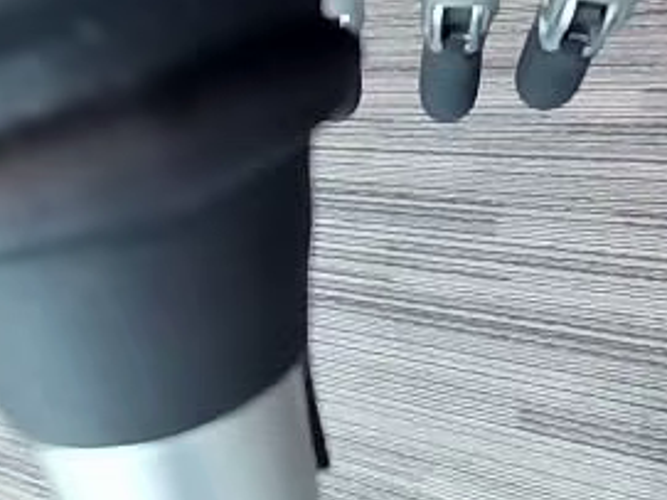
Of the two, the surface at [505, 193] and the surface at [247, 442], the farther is the surface at [505, 193].
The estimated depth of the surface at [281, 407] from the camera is 0.054 m.
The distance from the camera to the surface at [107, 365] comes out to 0.047 m.
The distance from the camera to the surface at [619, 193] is 0.606 m.
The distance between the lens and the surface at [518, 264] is 0.633 m.
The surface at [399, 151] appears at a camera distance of 0.718 m.
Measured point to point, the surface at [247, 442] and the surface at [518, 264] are 0.604 m apart.
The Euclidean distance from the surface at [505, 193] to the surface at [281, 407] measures 0.622 m.
